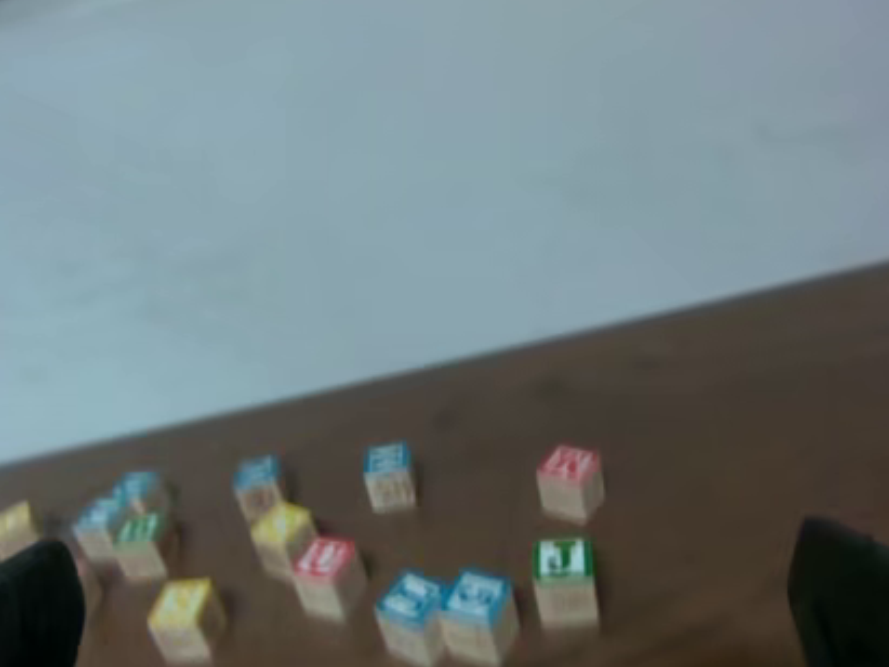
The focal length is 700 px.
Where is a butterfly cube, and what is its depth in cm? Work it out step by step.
Pixel: (407, 609)
Edges: (410, 572), (410, 663)
Size in pixels = 663 - 572 = 91 px
Actual size ~ 4.5 cm
Depth = focal length * actual size / size in pixels = 700 * 4.5 / 91 = 34.6 cm
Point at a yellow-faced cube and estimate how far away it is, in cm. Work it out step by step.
Pixel: (187, 622)
Edges: (183, 580), (190, 662)
Size in pixels = sqrt((190 - 183)**2 + (662 - 580)**2) = 82 px
Actual size ~ 4.5 cm
Depth = focal length * actual size / size in pixels = 700 * 4.5 / 82 = 38.4 cm
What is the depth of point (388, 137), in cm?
56.3
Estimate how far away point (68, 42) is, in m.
0.522
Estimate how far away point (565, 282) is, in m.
0.624
